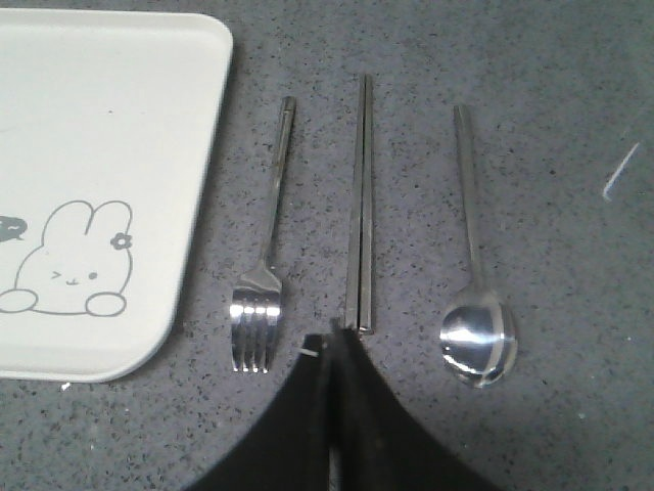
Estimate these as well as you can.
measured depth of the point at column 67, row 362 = 24.6 cm
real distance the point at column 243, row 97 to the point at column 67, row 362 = 19.6 cm
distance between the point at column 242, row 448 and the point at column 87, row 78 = 34.8 cm
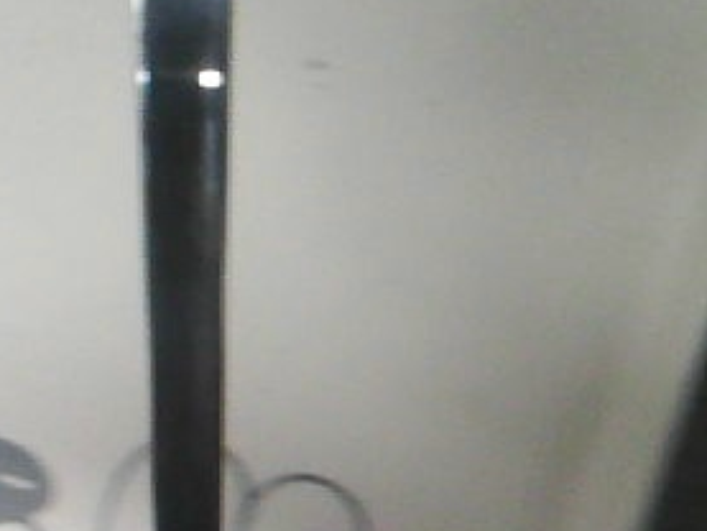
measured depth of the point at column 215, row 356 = 8.4 cm
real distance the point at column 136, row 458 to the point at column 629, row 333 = 9.1 cm
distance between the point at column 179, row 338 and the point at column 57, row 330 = 15.0 cm
